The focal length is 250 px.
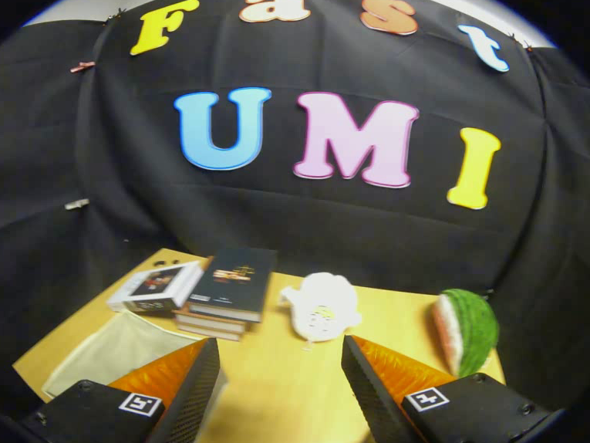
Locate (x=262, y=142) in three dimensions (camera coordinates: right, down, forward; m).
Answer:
(-0.097, -0.283, 0.747)

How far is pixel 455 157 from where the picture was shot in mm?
664

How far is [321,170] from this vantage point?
2.478ft

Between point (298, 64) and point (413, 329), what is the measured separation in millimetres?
910

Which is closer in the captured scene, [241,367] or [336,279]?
[241,367]

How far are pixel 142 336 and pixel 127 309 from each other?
23.1 centimetres

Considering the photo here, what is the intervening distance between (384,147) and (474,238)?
1.641 ft

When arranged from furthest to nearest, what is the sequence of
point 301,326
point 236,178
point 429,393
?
point 236,178 > point 301,326 > point 429,393

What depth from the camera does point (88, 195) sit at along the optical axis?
0.811 m

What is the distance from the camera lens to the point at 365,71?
2.000 feet

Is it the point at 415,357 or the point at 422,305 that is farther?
the point at 422,305

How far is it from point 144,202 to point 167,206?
124 mm

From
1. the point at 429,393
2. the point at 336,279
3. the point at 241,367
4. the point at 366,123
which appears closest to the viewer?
the point at 429,393

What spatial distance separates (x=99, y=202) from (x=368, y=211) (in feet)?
3.470

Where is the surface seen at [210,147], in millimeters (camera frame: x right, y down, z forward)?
(-276, -284, 774)

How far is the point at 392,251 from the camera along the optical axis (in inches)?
32.04

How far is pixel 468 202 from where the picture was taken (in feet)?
2.325

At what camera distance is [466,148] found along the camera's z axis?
64.4 cm

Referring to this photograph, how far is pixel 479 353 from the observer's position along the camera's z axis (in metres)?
0.343

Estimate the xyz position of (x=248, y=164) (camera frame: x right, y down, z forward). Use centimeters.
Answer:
(-14.5, -21.2, 77.9)

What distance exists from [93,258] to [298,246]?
0.916 m

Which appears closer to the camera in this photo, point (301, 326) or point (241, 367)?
point (241, 367)

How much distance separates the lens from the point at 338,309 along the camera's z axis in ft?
1.653
